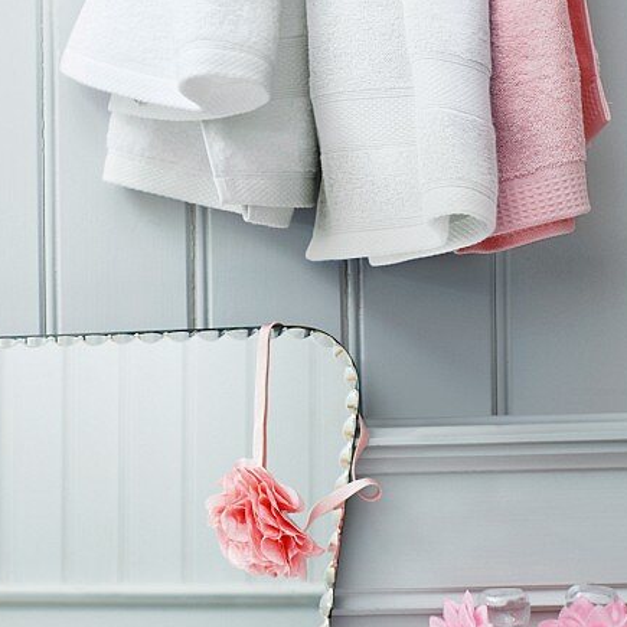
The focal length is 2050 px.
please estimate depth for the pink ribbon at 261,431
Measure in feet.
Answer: Close to 4.9 ft.
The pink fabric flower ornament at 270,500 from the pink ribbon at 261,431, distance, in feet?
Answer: Around 0.2 ft, point to point.
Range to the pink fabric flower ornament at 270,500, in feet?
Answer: Estimated at 4.8 ft.
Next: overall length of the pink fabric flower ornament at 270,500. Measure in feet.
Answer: Around 0.6 ft long.
